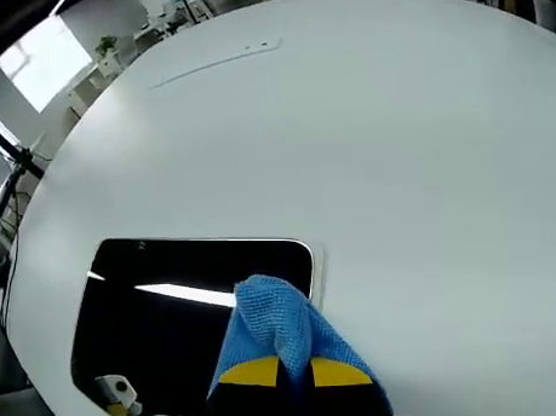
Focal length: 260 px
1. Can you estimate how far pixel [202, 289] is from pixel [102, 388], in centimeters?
13.6 cm
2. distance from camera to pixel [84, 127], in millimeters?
560 mm
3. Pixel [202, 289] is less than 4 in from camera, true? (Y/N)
N
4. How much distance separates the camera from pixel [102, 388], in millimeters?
133 mm
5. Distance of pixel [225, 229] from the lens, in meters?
0.185 m
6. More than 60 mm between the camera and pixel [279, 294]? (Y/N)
Y
